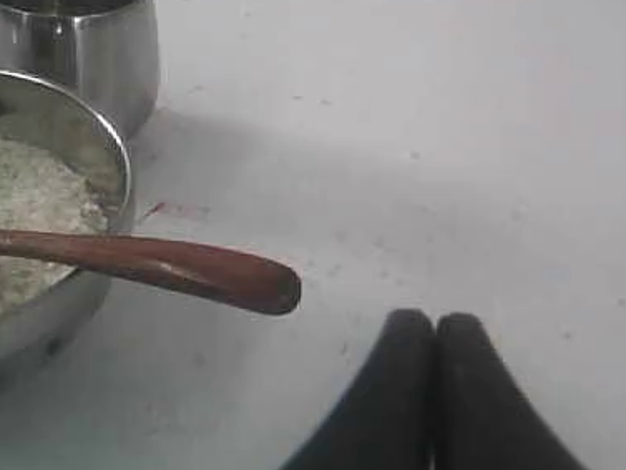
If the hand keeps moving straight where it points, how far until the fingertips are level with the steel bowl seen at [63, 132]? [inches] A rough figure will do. 8 inches.
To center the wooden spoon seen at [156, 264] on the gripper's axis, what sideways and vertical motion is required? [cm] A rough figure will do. The sideways and vertical offset from the gripper's axis to the wooden spoon seen at [156, 264] is 8 centimeters to the left and 4 centimeters down.
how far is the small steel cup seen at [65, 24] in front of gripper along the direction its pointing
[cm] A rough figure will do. The small steel cup seen at [65, 24] is 24 centimeters ahead.
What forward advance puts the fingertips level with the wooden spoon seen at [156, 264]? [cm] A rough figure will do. Approx. 11 centimeters.
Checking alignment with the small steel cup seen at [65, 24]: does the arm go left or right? Hmm, left.
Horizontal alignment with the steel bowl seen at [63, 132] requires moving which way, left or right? Left.
